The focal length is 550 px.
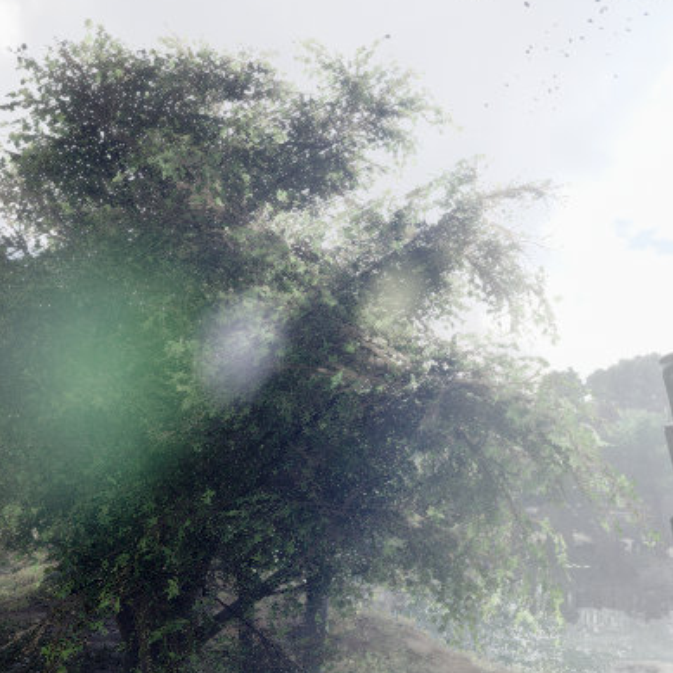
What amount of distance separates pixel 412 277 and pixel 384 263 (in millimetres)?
423

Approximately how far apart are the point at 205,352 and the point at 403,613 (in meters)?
38.2

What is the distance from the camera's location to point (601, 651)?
111 feet

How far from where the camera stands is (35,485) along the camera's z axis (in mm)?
4067

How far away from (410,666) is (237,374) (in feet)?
41.6

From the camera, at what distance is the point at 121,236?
12.6ft

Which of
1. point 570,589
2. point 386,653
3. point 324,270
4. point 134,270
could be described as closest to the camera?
point 134,270

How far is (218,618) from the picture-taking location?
615cm

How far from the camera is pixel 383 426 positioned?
358 centimetres

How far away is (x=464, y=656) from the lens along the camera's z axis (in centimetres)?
1353

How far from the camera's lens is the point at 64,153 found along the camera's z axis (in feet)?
17.9

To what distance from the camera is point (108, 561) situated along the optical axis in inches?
174

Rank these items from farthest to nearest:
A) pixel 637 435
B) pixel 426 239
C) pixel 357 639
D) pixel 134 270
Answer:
pixel 637 435 → pixel 357 639 → pixel 426 239 → pixel 134 270

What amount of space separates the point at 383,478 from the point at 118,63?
558 centimetres

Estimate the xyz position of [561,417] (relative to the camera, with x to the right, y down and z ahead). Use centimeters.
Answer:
(99, 35, 247)

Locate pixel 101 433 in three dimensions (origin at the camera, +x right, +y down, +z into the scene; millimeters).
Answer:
(-1784, 718, 4183)

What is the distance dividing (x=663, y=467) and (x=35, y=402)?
2411 inches

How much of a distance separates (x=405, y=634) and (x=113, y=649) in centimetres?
731

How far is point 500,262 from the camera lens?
639 centimetres

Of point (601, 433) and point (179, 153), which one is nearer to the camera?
point (179, 153)

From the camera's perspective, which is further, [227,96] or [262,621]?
[262,621]

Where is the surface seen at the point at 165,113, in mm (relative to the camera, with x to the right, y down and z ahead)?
(-2242, -2932, 7092)

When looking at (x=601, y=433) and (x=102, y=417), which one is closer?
(x=102, y=417)
